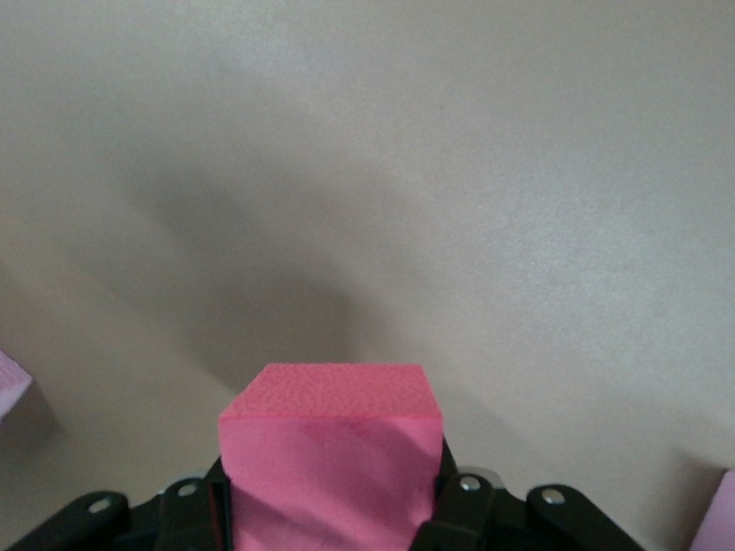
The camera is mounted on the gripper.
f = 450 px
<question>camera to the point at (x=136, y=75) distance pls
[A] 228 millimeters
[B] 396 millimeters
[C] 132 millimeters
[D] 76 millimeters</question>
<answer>[A]</answer>
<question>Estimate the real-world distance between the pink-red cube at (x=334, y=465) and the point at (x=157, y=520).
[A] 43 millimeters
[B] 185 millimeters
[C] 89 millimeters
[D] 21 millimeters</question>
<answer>[A]</answer>
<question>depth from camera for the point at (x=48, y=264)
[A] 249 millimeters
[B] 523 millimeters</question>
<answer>[A]</answer>
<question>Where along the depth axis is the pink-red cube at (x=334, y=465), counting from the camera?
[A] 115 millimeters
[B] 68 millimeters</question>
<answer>[A]</answer>
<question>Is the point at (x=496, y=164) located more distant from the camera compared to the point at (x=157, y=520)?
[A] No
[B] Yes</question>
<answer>[B]</answer>
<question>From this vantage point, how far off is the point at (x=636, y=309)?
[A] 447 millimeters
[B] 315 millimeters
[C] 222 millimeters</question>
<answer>[C]</answer>
